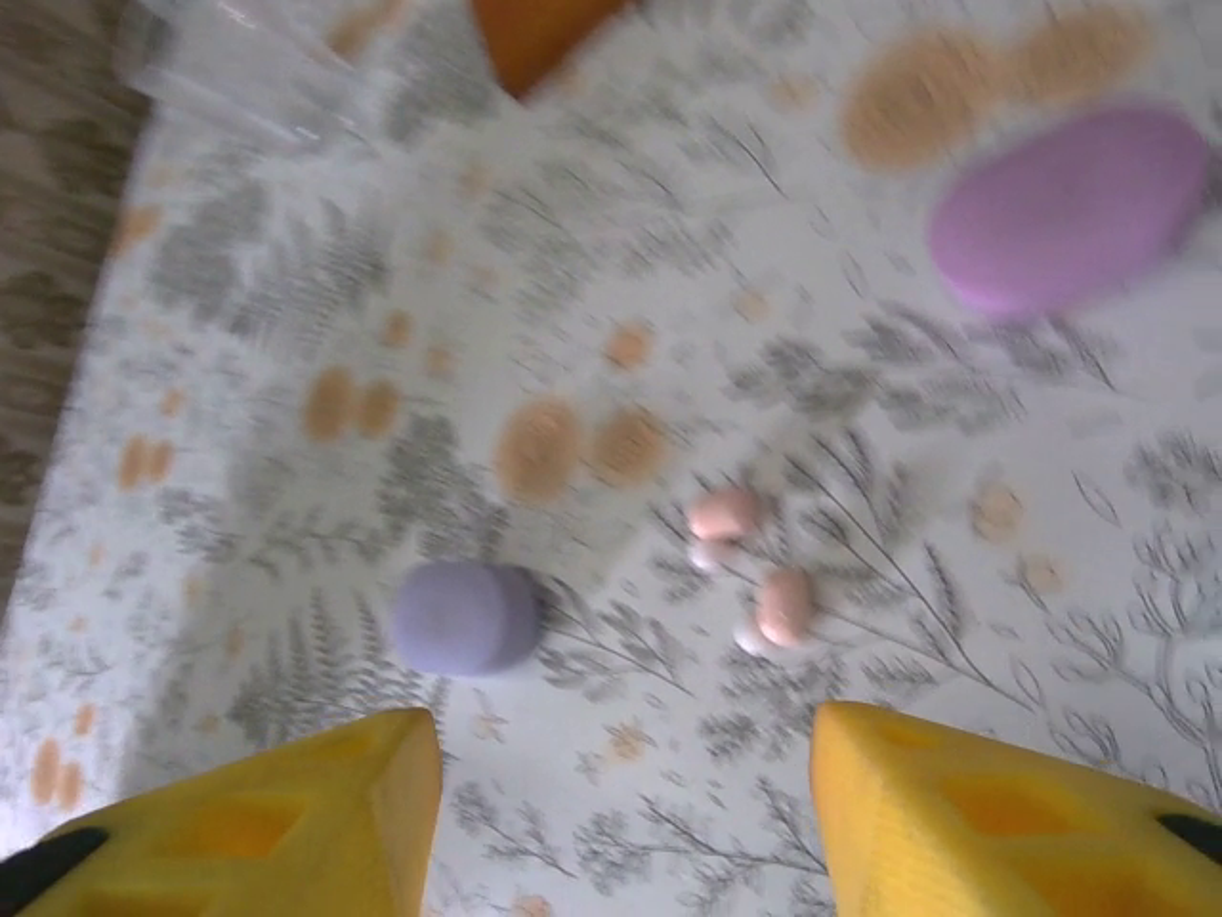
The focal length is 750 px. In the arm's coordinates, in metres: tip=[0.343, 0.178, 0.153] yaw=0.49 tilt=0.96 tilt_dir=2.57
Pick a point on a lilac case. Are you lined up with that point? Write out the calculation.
Lilac case: at (1083, 205)
Going straight down, the gripper lands at: (907, 734)
Offset right in the picture ≈ 0.067 m
Offset up in the picture ≈ 0.114 m
Picture right, in the arm's axes = (cos(yaw), sin(yaw)) = (cos(0.49), sin(0.49)) = (0.882, 0.471)
Picture up, in the arm's axes = (-sin(yaw), cos(yaw)) = (-0.471, 0.882)
Move = offset right × picture right + offset up × picture up = 0.067 × (0.882, 0.471) + 0.114 × (-0.471, 0.882) = (0.005, 0.132) m
Target = tip + move = (0.343, 0.178) + (0.005, 0.132) = (0.348, 0.310) m
Distance to move = √(0.005² + 0.132²) = 0.132 m
Lined up (within 0.02 m)? 0.132 ≥ 0.02, so no
